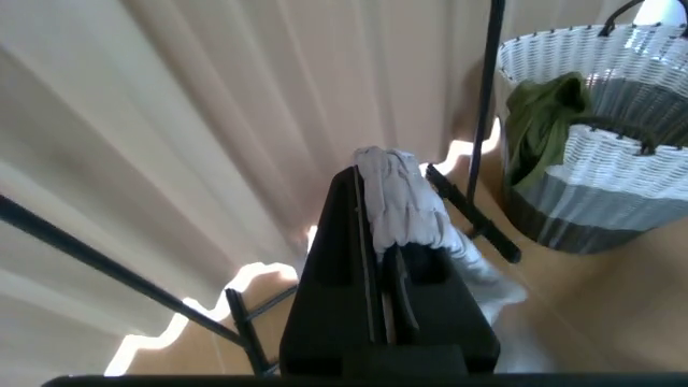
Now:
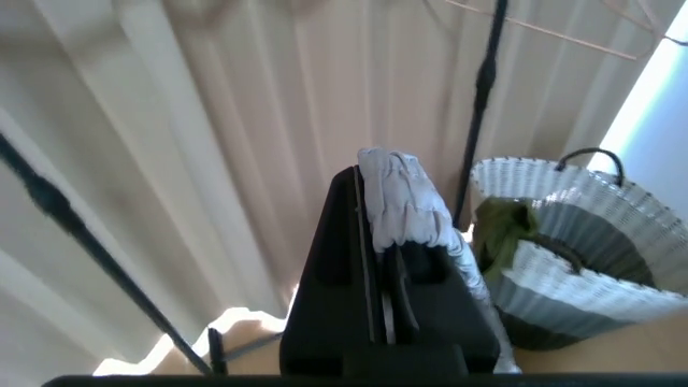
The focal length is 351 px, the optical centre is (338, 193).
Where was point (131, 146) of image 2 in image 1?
[61, 91]
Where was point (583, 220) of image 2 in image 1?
[634, 94]
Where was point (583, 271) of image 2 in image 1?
[658, 148]
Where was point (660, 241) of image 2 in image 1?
out of view
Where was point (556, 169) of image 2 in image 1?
[600, 34]
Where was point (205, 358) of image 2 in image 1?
[228, 320]
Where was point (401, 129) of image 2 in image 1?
[400, 16]
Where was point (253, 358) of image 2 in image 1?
[277, 311]
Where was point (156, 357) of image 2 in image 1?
[176, 328]
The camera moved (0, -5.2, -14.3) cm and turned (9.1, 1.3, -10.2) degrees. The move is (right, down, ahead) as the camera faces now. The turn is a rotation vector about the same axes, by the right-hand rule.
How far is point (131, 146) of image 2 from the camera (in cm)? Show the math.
In image 1: (61, 91)
Lens distortion: small
Without the rotation = (61, 91) rotated by (-9.1, -1.3, 10.2) degrees = (77, 102)
Disparity in x = 77 - 131 = -54 px
Pixels from centre = 77 - 338 = -261 px
Depth = (focal length · move right - pixels from centre · move ahead) / disparity = (351 · 0 - (-261) · (-14.3)) / (-54) = (0 - 3732.3) / (-54) = -3732.3 / (-54) = 69.1 cm
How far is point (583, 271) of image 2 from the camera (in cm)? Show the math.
In image 1: (658, 148)
Lens distortion: small
Without the rotation = (658, 148) rotated by (-9.1, -1.3, 10.2) degrees = (643, 260)
Disparity in x = 643 - 583 = 60 px
Pixels from centre = 643 - 338 = 305 px
Depth = (focal length · move right - pixels from centre · move ahead) / disparity = (351 · 0 - 305 · (-14.3)) / 60 = (0 - (-4361.5)) / 60 = 4361.5 / 60 = 72.7 cm
